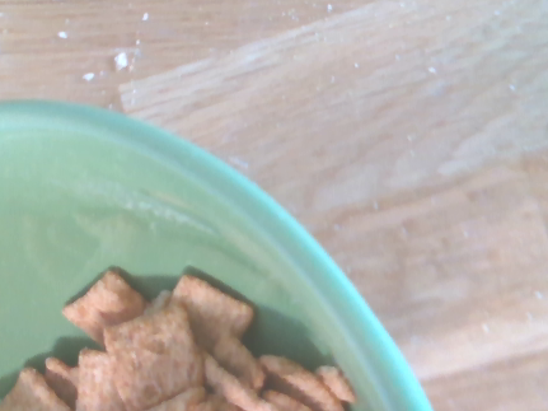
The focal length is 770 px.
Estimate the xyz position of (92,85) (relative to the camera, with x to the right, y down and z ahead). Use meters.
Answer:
(-0.051, -0.034, 0.214)

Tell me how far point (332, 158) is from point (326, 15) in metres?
0.039

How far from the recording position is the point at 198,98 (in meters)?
0.211

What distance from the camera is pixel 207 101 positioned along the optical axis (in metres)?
0.211

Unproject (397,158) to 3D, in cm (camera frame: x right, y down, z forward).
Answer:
(3.2, -1.2, 20.6)

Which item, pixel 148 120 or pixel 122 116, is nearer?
pixel 122 116

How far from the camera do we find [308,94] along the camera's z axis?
0.683 ft

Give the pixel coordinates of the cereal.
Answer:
[163, 388]

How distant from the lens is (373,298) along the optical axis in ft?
0.675

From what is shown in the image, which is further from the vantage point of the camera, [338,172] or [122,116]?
[338,172]

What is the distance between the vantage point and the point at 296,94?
0.208 metres

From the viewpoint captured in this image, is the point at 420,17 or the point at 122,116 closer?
the point at 122,116

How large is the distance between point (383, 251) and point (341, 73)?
4.9 cm

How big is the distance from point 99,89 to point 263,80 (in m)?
0.046

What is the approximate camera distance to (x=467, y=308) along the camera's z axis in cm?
20.4

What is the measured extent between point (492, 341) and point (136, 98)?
0.114 m

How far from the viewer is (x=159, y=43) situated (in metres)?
0.212

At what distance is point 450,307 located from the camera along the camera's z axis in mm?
204
